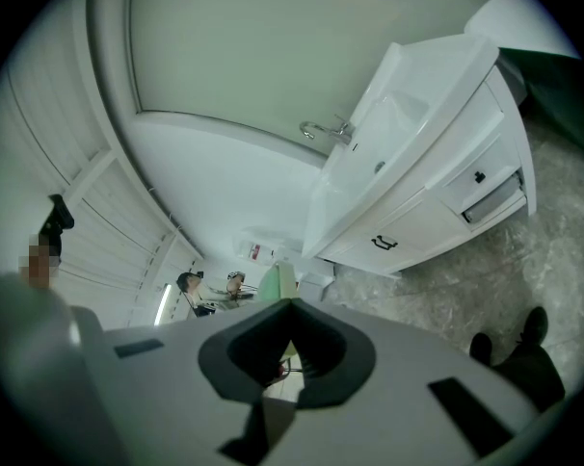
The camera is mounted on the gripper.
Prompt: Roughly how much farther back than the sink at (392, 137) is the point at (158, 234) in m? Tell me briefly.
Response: Approximately 1.88 m.

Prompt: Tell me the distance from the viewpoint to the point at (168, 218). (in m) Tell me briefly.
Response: Around 2.25 m.

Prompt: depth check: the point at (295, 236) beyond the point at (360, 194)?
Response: yep

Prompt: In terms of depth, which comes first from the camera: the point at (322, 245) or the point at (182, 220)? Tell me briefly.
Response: The point at (322, 245) sits closer.

